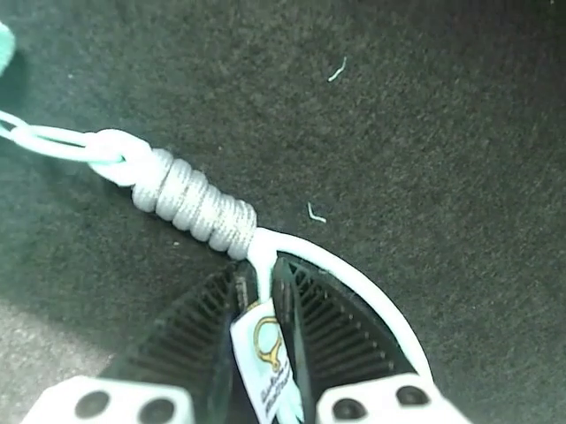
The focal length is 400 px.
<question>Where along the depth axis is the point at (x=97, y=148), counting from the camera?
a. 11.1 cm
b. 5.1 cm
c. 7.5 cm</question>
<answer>a.</answer>
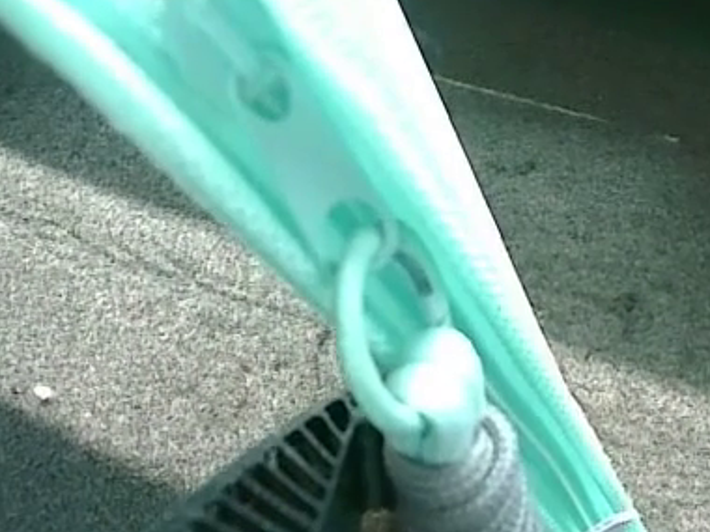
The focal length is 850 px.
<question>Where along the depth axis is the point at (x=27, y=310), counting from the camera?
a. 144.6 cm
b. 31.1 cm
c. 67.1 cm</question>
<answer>b.</answer>
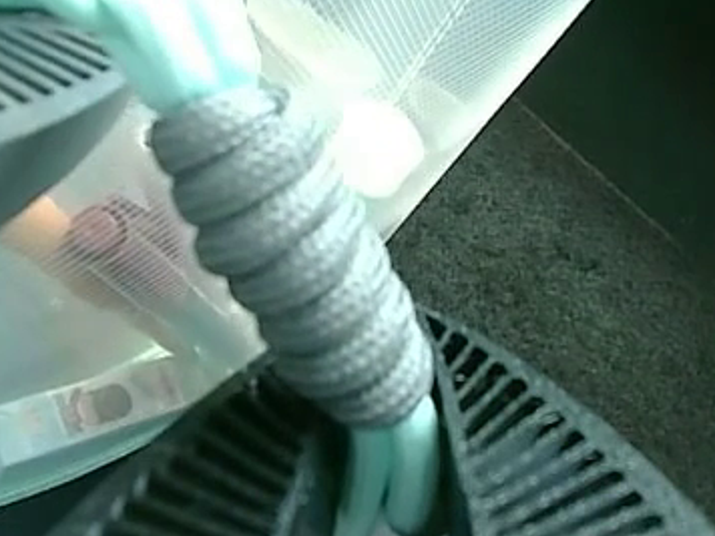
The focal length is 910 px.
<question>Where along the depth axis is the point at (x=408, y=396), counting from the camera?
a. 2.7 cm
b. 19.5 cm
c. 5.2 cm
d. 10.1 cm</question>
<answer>d.</answer>
